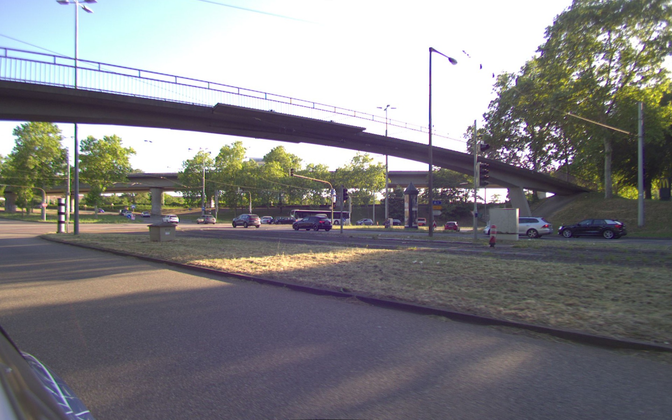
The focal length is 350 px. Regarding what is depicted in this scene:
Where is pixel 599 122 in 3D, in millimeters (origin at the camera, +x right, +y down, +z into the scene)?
(26585, -8287, 34555)

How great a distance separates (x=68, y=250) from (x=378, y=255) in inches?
558

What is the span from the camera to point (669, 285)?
6.32m

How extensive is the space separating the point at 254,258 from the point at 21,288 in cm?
556

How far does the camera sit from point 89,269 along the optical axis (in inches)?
394

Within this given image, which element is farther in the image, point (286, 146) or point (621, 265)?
point (286, 146)

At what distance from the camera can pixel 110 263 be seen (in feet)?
36.6

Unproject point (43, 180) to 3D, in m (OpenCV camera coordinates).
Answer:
(-52.39, -5.10, 63.65)

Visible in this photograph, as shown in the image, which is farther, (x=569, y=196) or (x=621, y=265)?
(x=569, y=196)

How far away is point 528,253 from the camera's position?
489 inches

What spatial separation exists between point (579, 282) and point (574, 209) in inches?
1398

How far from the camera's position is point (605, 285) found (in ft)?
21.3

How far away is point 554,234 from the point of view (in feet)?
76.4

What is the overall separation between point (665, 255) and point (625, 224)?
53.3 feet

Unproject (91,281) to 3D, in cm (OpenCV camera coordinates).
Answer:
(-550, 163, 804)

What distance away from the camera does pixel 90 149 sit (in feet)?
226

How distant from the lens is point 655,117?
31240 millimetres

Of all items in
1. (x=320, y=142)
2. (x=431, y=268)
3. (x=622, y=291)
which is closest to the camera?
(x=622, y=291)

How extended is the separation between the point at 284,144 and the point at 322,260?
43.3ft

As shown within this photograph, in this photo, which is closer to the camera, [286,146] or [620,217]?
[286,146]

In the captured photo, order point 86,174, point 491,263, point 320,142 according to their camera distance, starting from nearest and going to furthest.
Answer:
point 491,263 → point 320,142 → point 86,174

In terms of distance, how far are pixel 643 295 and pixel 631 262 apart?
4405mm

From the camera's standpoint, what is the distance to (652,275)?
7.10 meters
